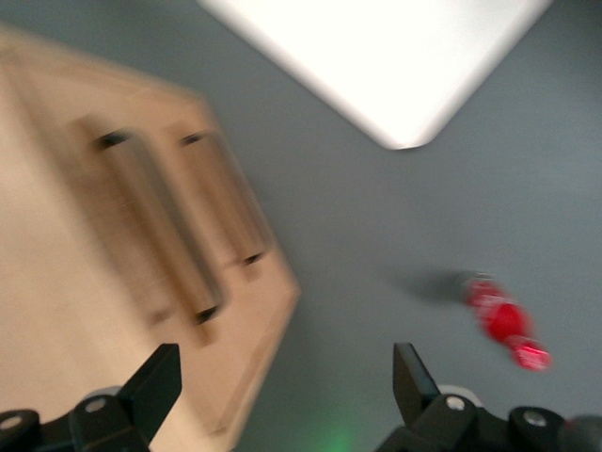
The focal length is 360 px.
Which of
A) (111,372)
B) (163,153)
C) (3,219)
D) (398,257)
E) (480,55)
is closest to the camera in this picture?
(3,219)

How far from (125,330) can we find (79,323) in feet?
0.103

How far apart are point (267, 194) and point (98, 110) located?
28.7 cm

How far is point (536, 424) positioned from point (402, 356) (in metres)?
0.045

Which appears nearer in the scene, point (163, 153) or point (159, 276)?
point (159, 276)

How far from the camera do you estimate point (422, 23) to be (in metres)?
0.477

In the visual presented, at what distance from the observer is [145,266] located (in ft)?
0.949

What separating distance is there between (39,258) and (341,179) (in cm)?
40.1

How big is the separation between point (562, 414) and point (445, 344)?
21.7 cm

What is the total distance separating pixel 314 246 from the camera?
57.5cm

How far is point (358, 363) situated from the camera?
0.610 meters

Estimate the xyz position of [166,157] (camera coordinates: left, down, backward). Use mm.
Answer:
(148, -74, -387)

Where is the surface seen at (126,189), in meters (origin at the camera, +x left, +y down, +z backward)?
(0.149, -0.031, -0.301)

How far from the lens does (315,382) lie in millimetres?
632

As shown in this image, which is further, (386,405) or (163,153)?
(386,405)

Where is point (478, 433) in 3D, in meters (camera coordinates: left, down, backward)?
(-0.043, 0.051, -0.089)

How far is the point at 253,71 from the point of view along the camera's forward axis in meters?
0.528

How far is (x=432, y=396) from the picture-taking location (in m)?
0.103

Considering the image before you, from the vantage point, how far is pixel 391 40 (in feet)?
1.602

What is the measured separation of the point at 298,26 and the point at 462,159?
29.5 cm

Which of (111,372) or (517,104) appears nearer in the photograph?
(111,372)

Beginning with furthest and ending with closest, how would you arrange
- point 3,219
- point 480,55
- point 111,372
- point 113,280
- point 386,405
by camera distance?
point 386,405 → point 480,55 → point 113,280 → point 111,372 → point 3,219

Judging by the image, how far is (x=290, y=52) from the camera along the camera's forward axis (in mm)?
512
